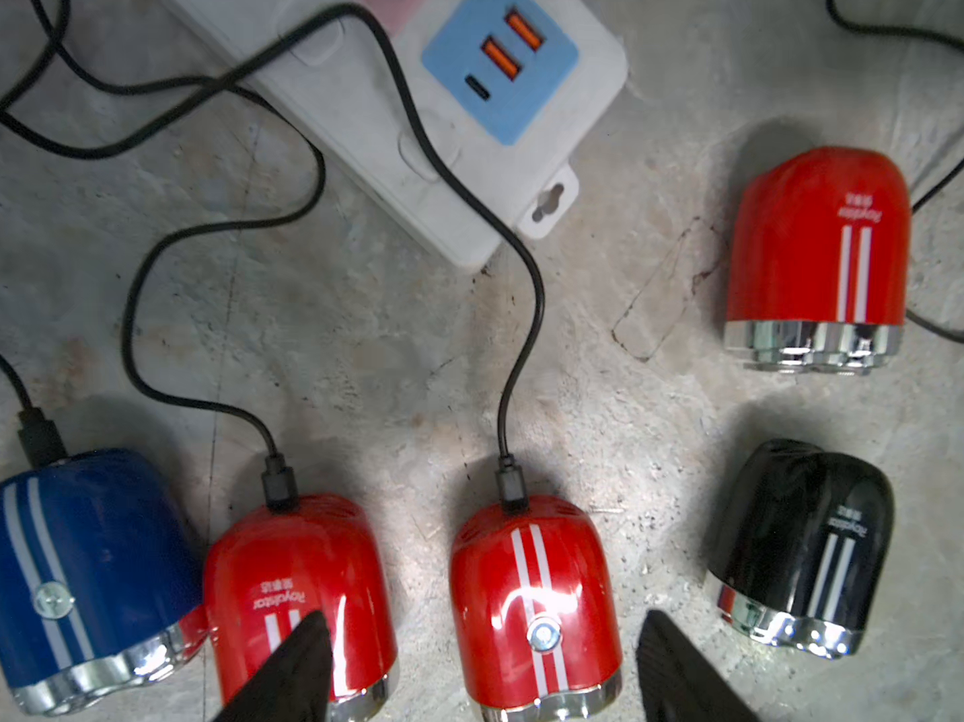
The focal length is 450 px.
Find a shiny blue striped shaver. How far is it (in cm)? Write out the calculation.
Location: (84, 574)
Opposite edges: (45, 467), (125, 687)
Size in pixels = sqrt((125 - 45)^2 + (687 - 467)^2) = 234 px
True size: about 6.5 cm
Depth = focal length * true size / size in pixels = 450 * 6.5 / 234 = 12.5 cm
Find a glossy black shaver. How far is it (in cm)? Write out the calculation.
Location: (804, 538)
Opposite edges: (769, 645), (824, 450)
Size in pixels = sqrt((824 - 769)^2 + (645 - 450)^2) = 203 px
True size: about 6.7 cm
Depth = focal length * true size / size in pixels = 450 * 6.7 / 203 = 14.9 cm
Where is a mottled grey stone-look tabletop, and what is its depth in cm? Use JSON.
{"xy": [615, 406], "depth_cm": 17.5}
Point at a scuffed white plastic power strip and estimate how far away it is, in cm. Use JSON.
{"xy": [378, 126], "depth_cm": 12.9}
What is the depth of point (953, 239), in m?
0.183
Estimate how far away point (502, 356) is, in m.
0.168
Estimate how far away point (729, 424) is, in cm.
18.0
